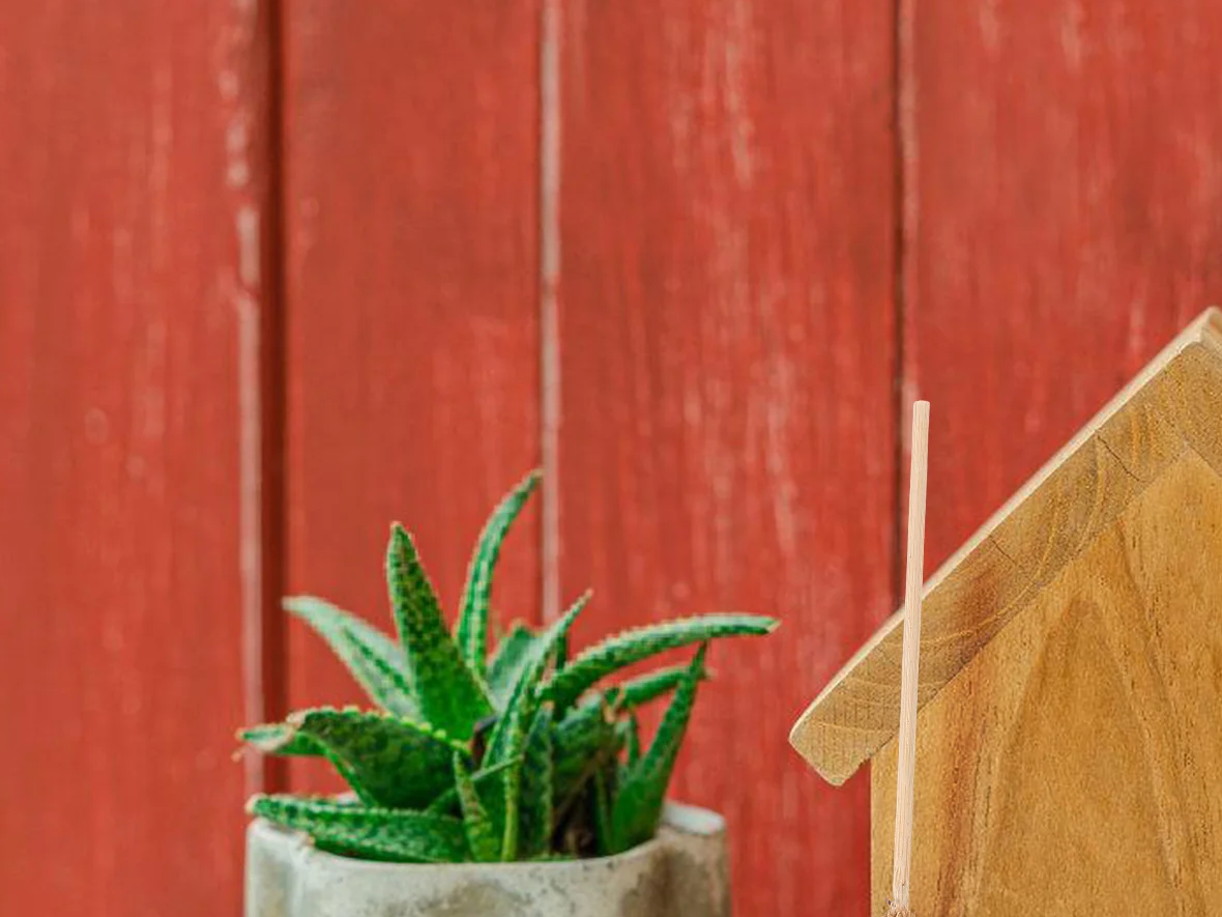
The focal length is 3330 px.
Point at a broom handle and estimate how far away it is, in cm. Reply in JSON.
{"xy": [911, 641], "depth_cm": 50.0}
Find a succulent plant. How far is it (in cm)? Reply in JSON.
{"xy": [489, 725], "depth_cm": 56.6}
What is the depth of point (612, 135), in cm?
65.2
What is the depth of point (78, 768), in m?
0.707
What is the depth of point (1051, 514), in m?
0.501
